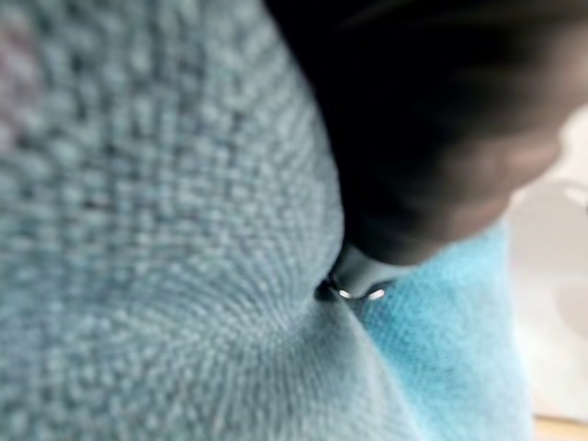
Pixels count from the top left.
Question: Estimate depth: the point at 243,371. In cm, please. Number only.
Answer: 6.5

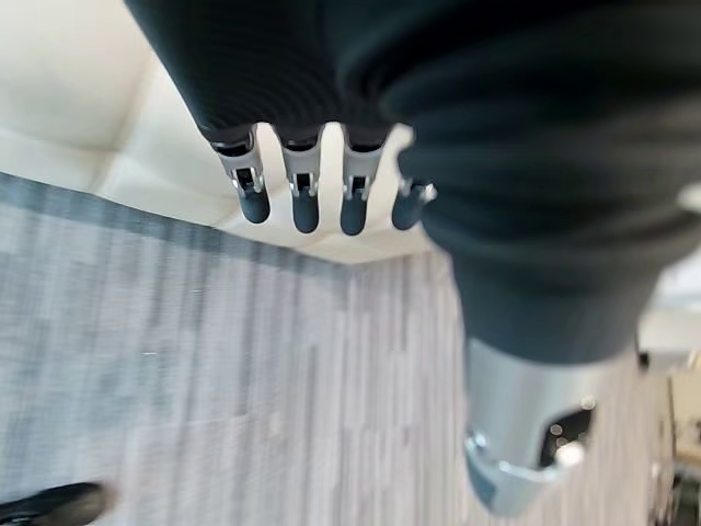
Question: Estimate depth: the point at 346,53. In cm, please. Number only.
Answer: 6.5

